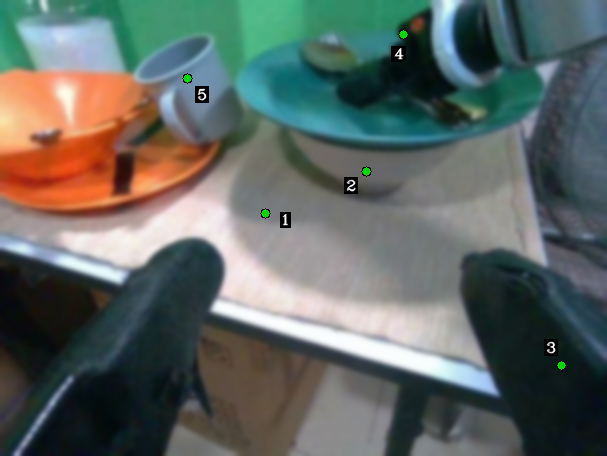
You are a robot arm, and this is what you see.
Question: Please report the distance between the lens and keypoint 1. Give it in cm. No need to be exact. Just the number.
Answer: 29

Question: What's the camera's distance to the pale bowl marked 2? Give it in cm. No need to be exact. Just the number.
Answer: 26

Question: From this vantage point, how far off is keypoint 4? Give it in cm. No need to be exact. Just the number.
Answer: 24

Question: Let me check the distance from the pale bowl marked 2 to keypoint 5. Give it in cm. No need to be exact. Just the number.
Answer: 17

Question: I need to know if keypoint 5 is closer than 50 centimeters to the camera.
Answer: yep

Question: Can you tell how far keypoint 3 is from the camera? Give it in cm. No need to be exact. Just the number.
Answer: 6

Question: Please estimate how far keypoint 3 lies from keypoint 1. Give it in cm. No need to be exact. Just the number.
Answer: 24

